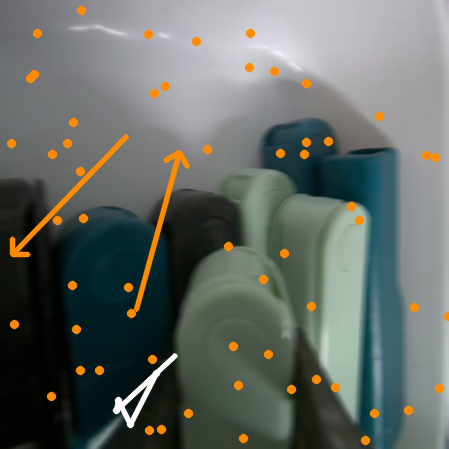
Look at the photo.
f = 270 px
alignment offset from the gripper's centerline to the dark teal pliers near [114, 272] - left 3.5 cm; up 3.4 cm
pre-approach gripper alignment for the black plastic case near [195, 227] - left 1.5 cm; up 3.7 cm
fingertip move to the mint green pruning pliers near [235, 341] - left 0.1 cm; up 2.5 cm; back 1.6 cm
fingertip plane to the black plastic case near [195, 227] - 1.6 cm
